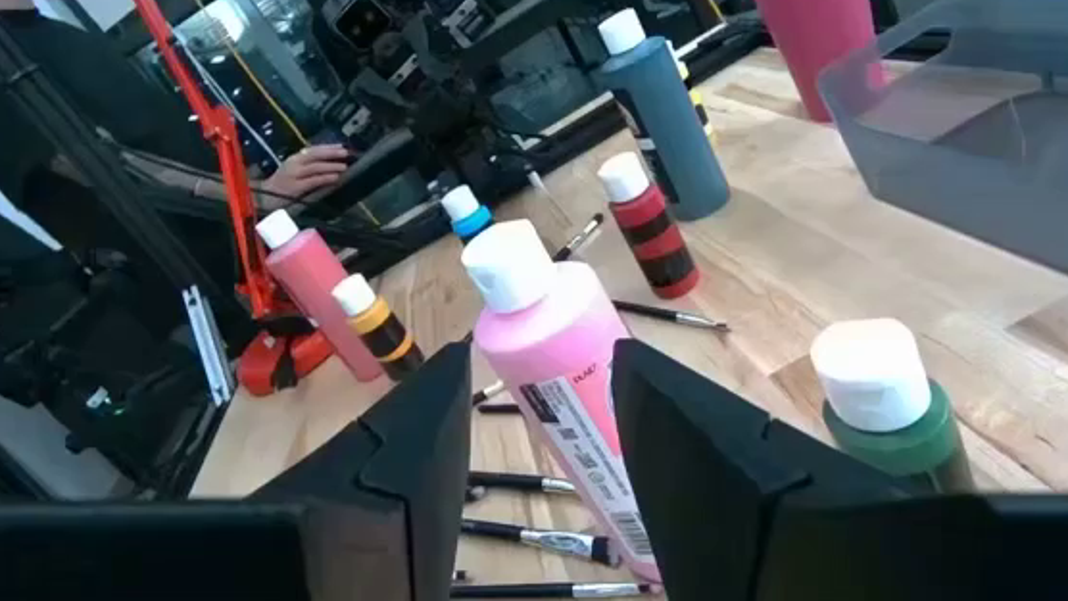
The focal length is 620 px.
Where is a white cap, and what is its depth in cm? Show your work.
Pixel: (867, 354)
Edges: (853, 321), (890, 431)
Size in the image = √((890 - 853)² + (431 - 321)²) = 116 px
True size ≈ 3.2 cm
Depth = focal length · true size / size in the image = 620 · 3.2 / 116 = 17.1 cm
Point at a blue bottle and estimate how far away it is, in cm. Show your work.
Pixel: (640, 73)
Edges: (611, 18), (714, 212)
Size in the image = √((714 - 611)² + (212 - 18)²) = 220 px
True size ≈ 16.7 cm
Depth = focal length · true size / size in the image = 620 · 16.7 / 220 = 47.1 cm
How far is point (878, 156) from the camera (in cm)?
37.2
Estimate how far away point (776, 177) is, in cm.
47.8
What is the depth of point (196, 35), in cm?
357.0
